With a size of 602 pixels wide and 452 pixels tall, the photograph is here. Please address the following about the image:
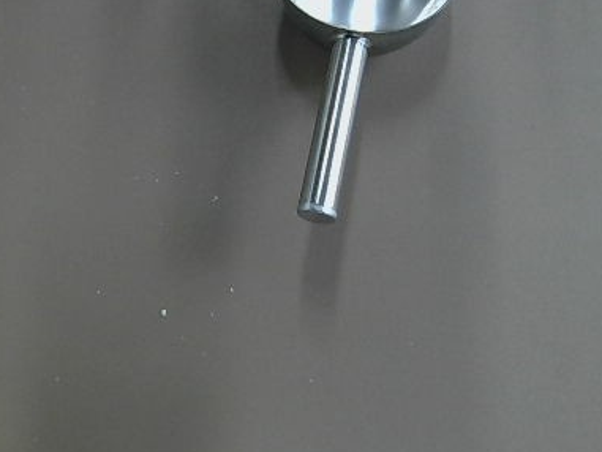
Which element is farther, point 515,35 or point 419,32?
point 515,35

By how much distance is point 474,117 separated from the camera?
0.40m

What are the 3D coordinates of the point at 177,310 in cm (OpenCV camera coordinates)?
(-6.4, 4.4, 38.2)

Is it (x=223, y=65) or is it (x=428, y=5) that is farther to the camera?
(x=223, y=65)

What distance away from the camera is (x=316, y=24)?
0.36m

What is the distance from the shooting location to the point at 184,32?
1.335 feet

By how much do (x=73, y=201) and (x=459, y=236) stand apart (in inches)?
8.15

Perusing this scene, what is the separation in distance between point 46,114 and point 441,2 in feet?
0.72

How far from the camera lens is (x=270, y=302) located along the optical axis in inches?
15.11

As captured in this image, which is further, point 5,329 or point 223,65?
point 223,65

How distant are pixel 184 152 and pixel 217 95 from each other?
0.04m

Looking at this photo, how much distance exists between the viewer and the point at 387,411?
0.38m

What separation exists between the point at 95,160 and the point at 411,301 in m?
0.19

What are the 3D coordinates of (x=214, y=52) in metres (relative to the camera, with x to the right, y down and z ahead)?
(-0.049, -0.098, 0.405)

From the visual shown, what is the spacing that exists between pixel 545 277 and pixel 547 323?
2.3 centimetres

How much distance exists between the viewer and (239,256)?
1.270 feet

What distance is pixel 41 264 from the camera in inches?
15.14

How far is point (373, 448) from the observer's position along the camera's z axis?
1.223 ft

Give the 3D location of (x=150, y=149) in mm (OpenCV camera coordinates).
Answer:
(-82, -42, 396)

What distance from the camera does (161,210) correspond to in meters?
0.39

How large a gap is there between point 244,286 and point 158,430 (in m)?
0.08
